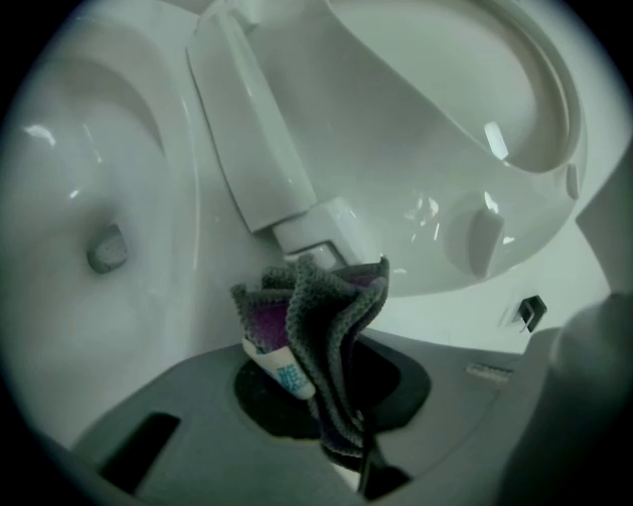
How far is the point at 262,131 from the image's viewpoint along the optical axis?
62 mm

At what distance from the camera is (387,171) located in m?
0.073

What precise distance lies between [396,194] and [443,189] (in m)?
0.028

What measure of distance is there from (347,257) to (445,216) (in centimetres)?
6.4

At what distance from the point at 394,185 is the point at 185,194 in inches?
4.69

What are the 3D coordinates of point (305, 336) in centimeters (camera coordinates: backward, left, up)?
(-6.6, 0.5, -3.9)

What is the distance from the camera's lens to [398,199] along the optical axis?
7.8 centimetres

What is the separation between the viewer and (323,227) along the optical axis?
0.080m

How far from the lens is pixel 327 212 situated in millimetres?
79

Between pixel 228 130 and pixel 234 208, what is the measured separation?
0.046 m

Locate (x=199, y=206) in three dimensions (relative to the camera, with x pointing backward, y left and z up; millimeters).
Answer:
(-73, 67, 26)

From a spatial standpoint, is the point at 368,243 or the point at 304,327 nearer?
the point at 304,327

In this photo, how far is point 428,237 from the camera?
8.1 centimetres

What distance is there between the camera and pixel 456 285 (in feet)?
0.276

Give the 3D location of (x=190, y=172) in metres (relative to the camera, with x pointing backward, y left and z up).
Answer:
(-0.067, 0.073, 0.046)

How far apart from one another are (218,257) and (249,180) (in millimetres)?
46

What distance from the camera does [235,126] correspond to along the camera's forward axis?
0.205 feet

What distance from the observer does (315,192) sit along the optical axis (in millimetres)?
84

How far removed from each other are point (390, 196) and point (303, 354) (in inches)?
3.72
